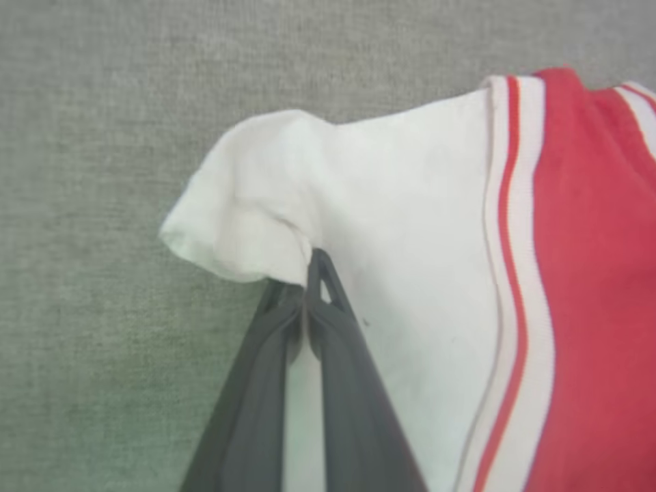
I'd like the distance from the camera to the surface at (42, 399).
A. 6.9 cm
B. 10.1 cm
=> B
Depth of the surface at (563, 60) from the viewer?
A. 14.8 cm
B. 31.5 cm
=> A
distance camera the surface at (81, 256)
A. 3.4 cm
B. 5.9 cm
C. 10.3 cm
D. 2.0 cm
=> C
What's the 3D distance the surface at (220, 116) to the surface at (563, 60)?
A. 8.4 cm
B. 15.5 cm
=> B
